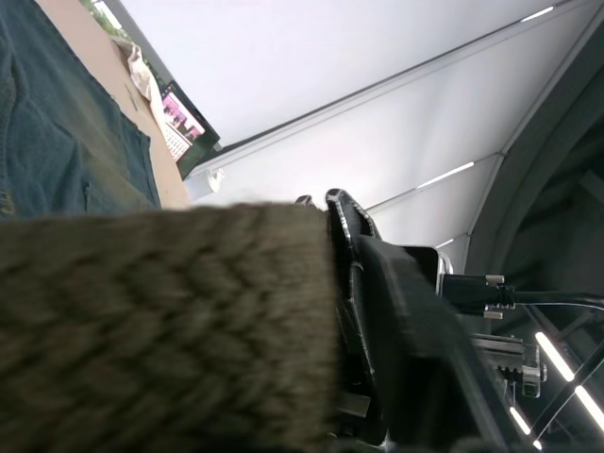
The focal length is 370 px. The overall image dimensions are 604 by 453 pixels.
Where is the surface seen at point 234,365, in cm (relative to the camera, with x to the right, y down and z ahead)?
(-0.9, 2.0, 5.2)

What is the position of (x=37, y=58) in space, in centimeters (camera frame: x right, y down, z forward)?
(-25.4, -16.0, 35.6)

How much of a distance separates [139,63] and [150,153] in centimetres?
21.0

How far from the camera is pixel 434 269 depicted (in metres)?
0.167

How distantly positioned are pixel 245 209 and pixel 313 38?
1305 millimetres

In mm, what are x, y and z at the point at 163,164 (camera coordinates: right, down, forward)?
(-247, -107, 671)

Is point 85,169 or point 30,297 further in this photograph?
point 85,169

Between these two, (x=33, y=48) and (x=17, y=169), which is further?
(x=33, y=48)

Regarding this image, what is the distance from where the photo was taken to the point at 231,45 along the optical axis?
3.530ft

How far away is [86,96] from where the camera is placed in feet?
1.434

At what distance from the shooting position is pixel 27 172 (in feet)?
0.865

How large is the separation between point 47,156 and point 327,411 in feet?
1.066

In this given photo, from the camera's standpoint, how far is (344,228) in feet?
0.323

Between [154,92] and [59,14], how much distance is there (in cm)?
25.6

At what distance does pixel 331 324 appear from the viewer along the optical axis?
0.198ft

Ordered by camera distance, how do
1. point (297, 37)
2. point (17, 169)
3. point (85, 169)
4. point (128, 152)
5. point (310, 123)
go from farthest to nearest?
1. point (310, 123)
2. point (297, 37)
3. point (128, 152)
4. point (85, 169)
5. point (17, 169)

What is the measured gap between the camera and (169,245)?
0.179ft

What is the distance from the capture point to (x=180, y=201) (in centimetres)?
66.9

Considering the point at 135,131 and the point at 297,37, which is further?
the point at 297,37

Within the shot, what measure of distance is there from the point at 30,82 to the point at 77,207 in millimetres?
122

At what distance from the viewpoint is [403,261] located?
3.15 inches

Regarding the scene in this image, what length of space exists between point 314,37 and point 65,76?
3.191 ft

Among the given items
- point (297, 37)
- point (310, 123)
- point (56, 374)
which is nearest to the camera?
point (56, 374)
